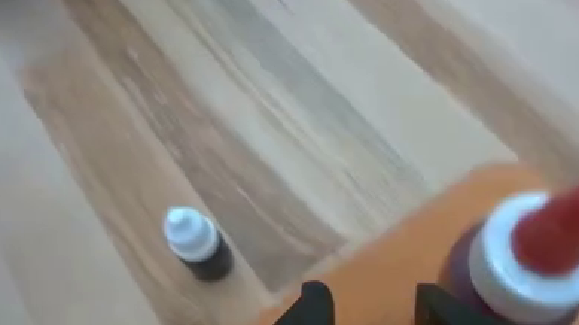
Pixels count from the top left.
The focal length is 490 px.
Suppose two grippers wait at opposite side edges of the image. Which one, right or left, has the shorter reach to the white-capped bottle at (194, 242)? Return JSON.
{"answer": "left"}
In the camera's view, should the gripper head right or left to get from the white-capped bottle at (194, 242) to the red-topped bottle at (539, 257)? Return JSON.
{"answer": "right"}
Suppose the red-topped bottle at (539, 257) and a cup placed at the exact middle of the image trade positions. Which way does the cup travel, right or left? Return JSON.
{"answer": "right"}
